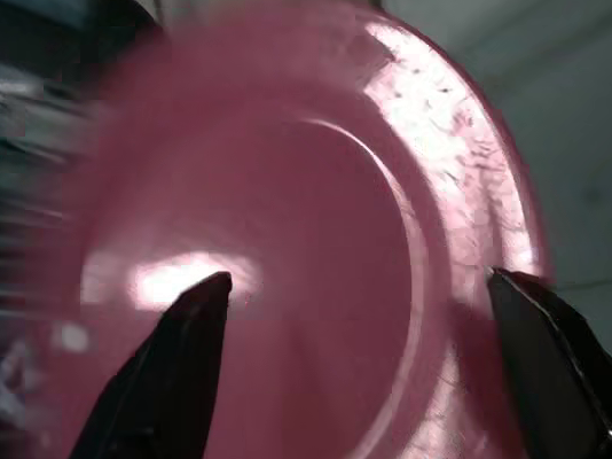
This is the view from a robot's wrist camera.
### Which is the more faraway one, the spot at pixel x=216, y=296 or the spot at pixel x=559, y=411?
The spot at pixel x=216, y=296 is the more distant one.

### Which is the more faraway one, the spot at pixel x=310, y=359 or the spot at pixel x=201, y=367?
The spot at pixel x=310, y=359 is the more distant one.

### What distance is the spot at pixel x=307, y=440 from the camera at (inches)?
Depth: 5.5 inches.

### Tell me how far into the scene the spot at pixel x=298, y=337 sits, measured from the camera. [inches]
The camera is 6.0 inches from the spot at pixel x=298, y=337.

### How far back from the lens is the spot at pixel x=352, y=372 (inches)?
About 5.5 inches from the camera.

